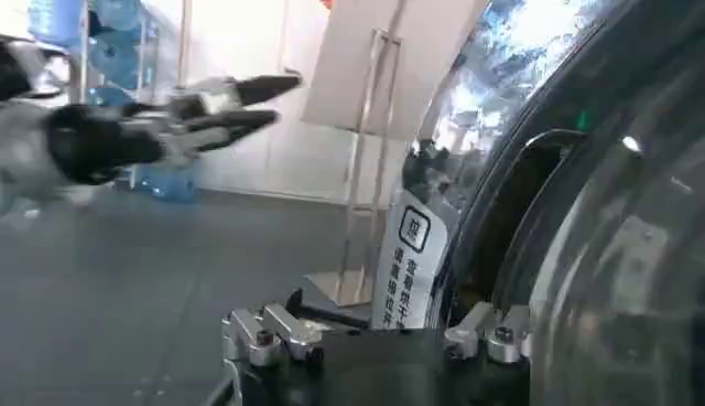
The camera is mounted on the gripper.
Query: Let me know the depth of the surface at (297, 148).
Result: About 319.4 centimeters.
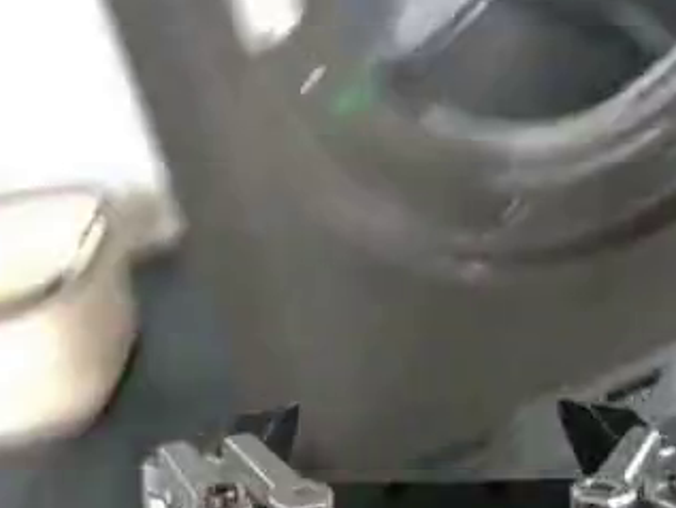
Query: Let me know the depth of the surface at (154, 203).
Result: About 130.1 centimeters.
